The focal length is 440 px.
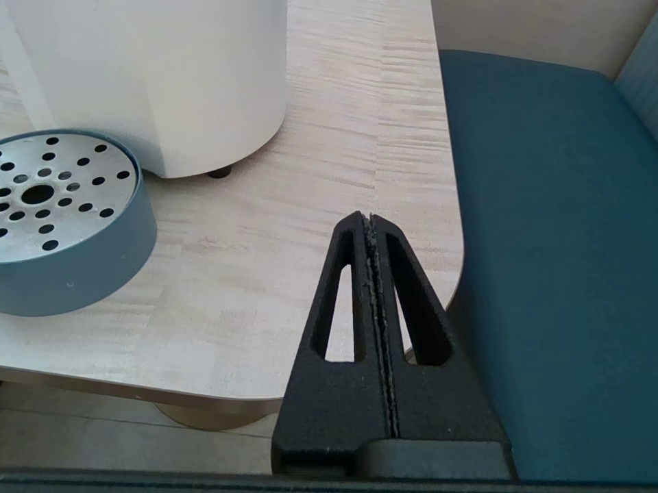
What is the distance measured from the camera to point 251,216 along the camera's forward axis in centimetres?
32.1

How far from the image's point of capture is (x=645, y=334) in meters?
0.652

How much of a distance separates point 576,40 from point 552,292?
904 mm

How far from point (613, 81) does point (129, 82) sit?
141.5 cm

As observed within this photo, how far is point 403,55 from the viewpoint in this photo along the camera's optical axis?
51.6 cm

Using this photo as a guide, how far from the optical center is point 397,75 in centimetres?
48.1

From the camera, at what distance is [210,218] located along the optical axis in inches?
12.51

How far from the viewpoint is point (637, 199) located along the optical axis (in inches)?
33.71

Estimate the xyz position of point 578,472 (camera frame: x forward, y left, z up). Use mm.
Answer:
(511, -293, -266)

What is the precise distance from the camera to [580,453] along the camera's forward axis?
0.530m

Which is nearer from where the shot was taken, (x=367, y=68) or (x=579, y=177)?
(x=367, y=68)

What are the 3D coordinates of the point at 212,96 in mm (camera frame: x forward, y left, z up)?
(299, 79, 102)

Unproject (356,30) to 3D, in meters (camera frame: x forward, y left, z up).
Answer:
(0.554, -0.035, 0.273)

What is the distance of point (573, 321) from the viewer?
660 millimetres

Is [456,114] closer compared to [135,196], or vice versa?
[135,196]

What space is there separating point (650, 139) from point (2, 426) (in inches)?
62.13

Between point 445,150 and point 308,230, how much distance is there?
0.158 meters

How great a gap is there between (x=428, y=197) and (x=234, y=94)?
16.4 cm

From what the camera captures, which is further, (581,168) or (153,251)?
(581,168)

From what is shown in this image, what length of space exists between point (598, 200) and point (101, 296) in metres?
0.892

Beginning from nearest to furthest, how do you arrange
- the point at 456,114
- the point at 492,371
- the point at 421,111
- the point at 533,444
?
the point at 421,111 < the point at 533,444 < the point at 492,371 < the point at 456,114

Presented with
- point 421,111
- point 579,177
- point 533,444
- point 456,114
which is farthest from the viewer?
point 456,114

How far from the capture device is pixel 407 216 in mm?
329
